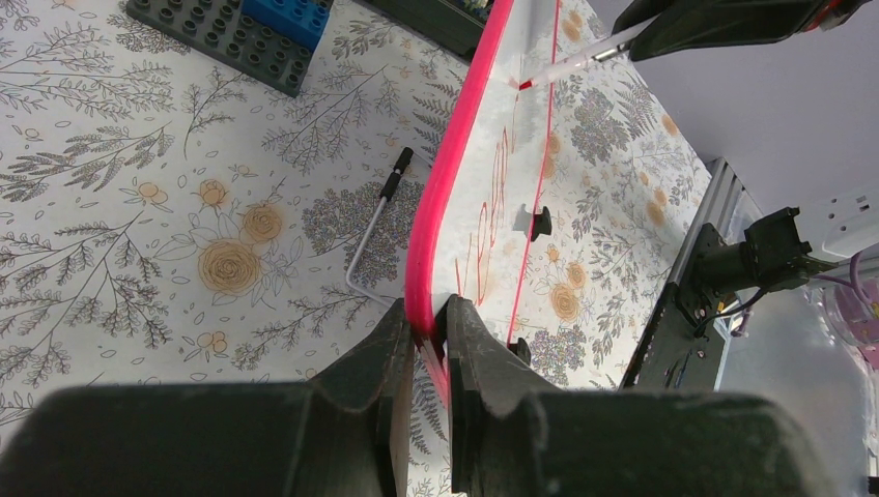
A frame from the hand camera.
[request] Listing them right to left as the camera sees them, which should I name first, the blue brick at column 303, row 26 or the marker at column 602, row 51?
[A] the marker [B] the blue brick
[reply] A
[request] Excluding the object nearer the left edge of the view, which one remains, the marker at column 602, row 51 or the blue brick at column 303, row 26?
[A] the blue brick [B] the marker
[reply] B
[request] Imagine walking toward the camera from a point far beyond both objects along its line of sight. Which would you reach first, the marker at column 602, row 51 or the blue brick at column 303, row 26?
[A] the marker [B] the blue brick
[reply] B
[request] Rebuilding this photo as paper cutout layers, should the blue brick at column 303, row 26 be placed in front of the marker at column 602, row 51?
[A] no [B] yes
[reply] A
